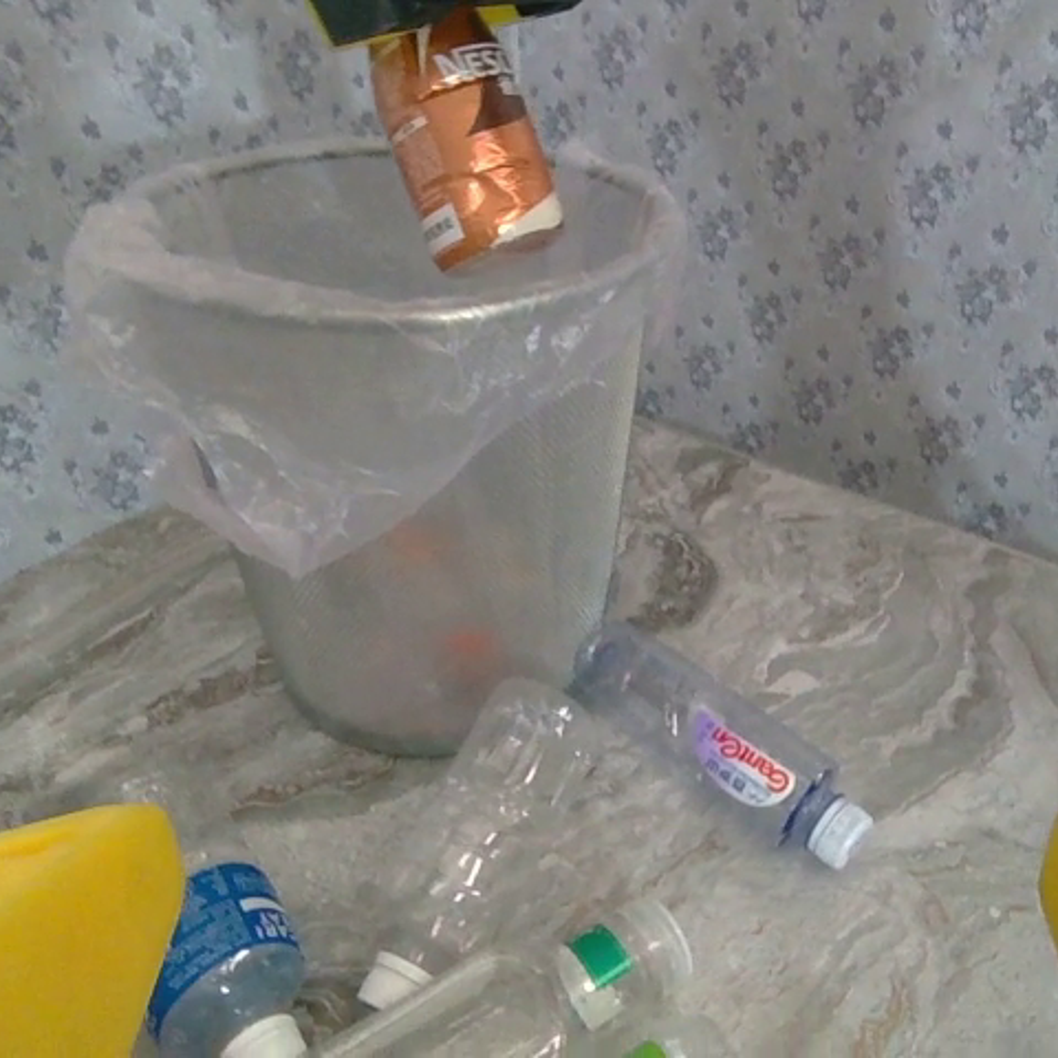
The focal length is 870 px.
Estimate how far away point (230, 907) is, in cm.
35.6
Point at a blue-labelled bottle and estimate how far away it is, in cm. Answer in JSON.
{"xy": [225, 959], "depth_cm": 34.1}
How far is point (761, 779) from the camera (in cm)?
43.4
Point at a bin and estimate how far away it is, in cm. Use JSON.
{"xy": [433, 552], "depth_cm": 40.0}
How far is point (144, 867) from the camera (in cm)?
8.7
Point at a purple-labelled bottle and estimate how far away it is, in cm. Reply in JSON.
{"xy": [730, 761], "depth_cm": 44.4}
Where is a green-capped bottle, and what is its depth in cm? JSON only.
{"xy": [598, 959], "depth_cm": 35.7}
